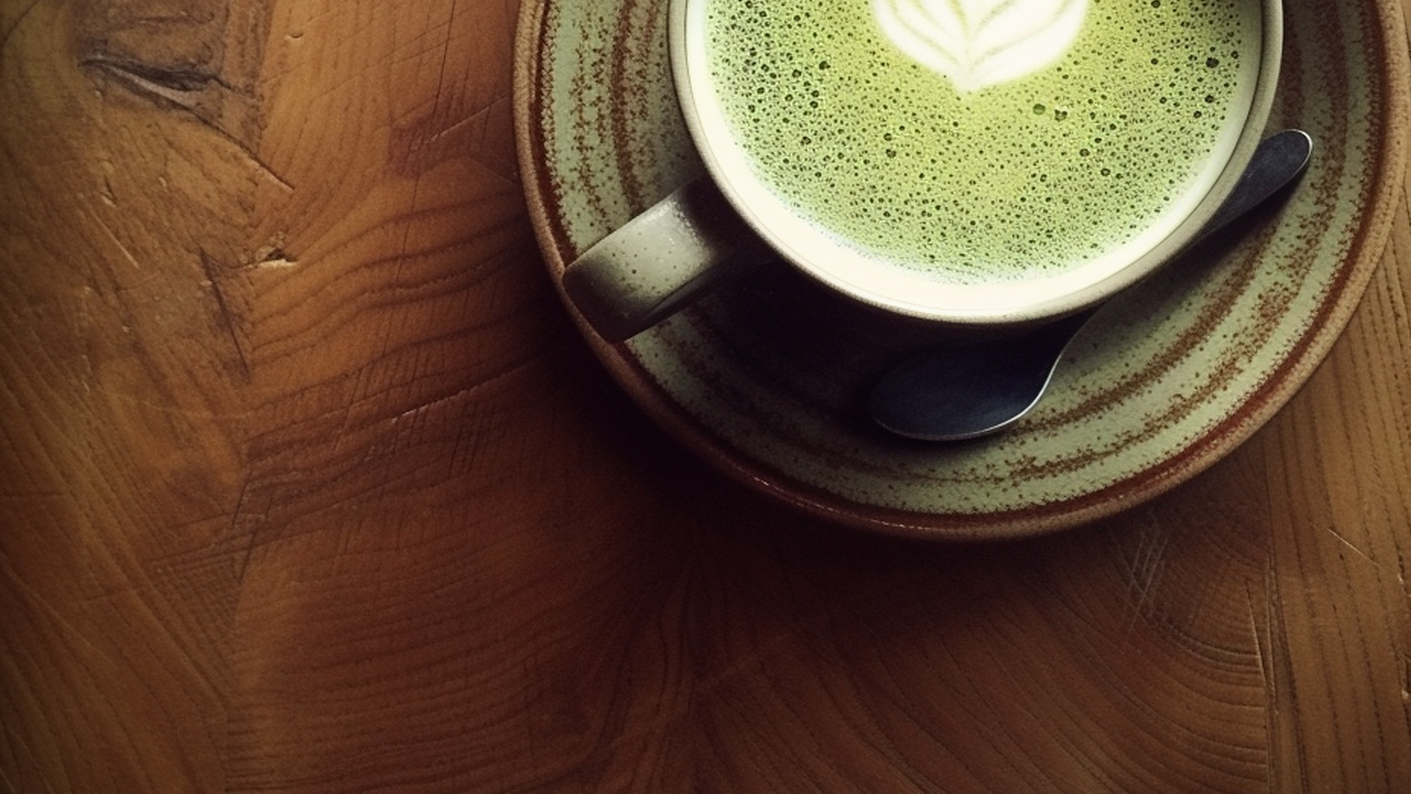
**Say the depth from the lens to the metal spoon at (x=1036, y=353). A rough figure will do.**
35 centimetres

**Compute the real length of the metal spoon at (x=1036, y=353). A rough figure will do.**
9 centimetres

